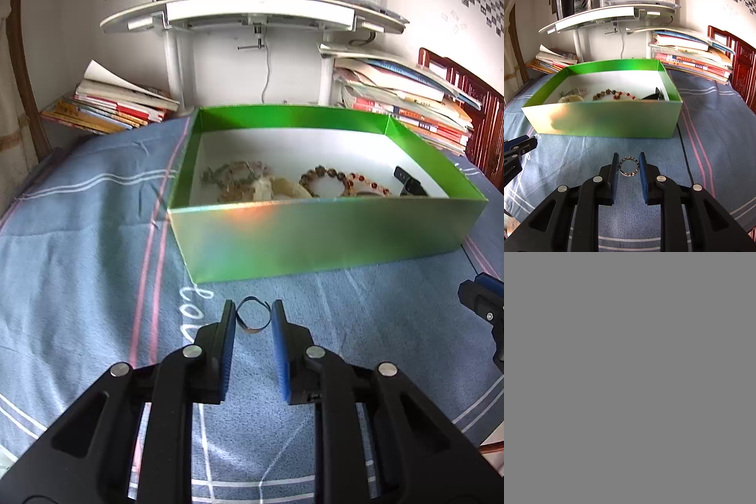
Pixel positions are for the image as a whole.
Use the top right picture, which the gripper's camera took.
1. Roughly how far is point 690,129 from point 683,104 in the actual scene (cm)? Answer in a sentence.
A string stretched from point 690,129 to point 683,104 would measure 7.2cm.
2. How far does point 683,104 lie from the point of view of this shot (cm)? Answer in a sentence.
The photo places point 683,104 at a depth of 24.8cm.
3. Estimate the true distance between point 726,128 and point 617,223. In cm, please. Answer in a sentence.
The estimated distance from point 617,223 to point 726,128 is 26.5cm.
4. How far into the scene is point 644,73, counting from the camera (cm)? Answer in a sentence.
In this image, the depth of point 644,73 is roughly 30.5cm.
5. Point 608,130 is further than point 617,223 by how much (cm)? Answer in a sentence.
With point 617,223 set to zero depth, point 608,130 sits at 7.7cm.
